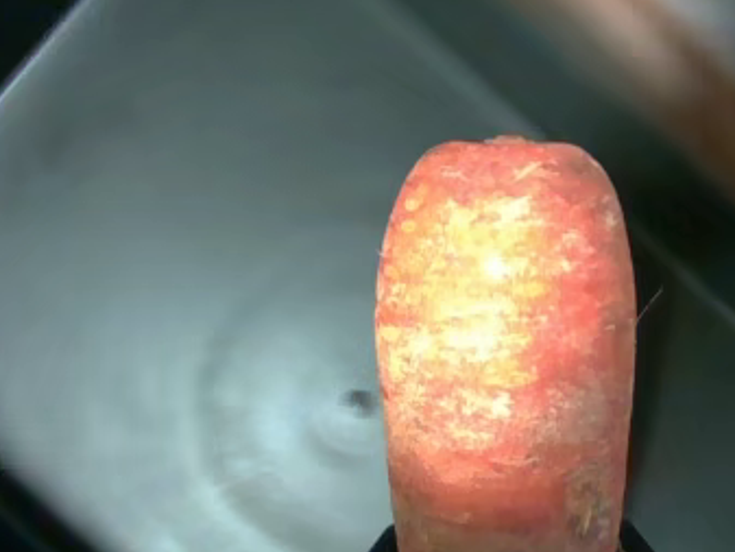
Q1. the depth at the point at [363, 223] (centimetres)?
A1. About 18.8 centimetres.

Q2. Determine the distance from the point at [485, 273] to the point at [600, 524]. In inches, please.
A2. ~1.2 inches

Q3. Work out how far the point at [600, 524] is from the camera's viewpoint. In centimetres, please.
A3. Somewhere near 7.0 centimetres.

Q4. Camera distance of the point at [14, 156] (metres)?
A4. Estimated at 0.207 metres.

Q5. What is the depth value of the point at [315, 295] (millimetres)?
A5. I'd estimate 190 millimetres.

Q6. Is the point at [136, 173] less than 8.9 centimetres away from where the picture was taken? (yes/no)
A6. No

